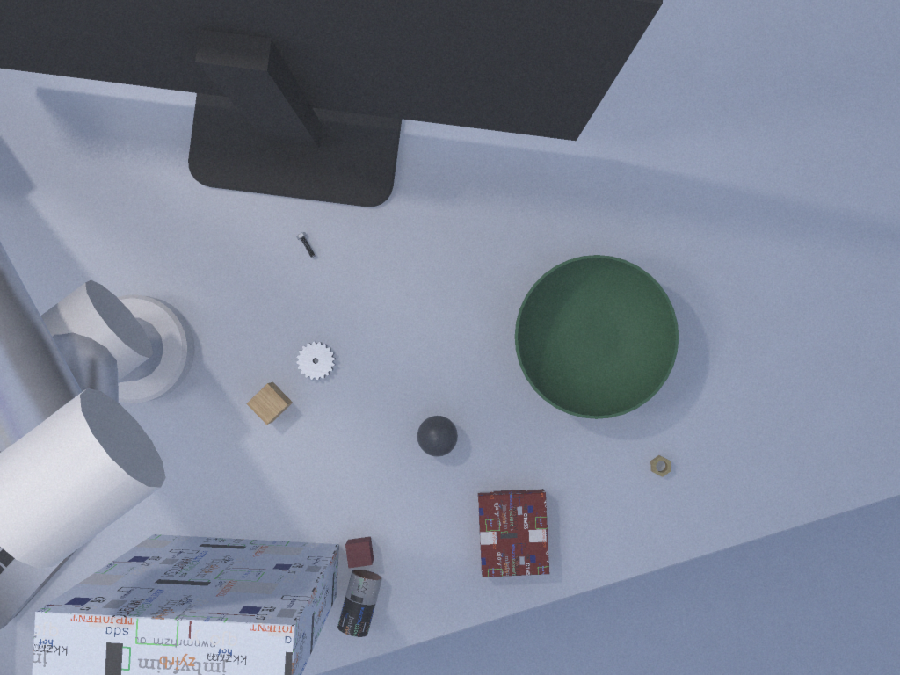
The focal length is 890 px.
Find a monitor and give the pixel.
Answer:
[336, 68]

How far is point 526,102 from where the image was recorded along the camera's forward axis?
2.509 ft

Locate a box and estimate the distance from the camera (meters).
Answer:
(513, 533), 0.925 meters

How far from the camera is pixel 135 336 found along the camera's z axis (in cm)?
79.3

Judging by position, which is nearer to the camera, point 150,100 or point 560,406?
point 560,406

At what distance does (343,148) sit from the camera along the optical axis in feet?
3.095

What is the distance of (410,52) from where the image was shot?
2.197 feet

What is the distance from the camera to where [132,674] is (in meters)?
0.679

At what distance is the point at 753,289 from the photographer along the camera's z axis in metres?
0.953

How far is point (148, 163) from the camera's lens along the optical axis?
95.3 cm

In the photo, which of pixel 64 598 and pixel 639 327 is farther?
pixel 639 327

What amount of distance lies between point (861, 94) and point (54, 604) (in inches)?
36.40

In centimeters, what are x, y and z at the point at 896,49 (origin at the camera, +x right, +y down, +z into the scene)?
(47.9, -30.9, 95.4)

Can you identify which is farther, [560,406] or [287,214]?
[287,214]

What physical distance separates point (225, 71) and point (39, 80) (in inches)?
15.01

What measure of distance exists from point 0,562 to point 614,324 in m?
0.698

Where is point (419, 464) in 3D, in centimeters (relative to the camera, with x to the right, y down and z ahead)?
(-3.3, 13.6, 95.2)

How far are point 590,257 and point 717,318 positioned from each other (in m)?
0.169

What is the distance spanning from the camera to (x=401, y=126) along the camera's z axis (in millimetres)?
954
